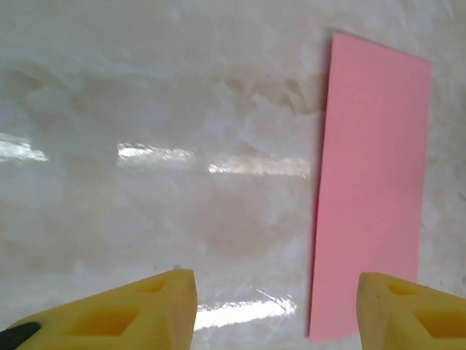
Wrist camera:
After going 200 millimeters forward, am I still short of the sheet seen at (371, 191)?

nope

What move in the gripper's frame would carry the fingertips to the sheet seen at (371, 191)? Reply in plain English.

In the end effector's own frame, reaching the sheet seen at (371, 191) takes a move of 0.064 meters to the right, 0.055 meters down and 0.139 meters forward.

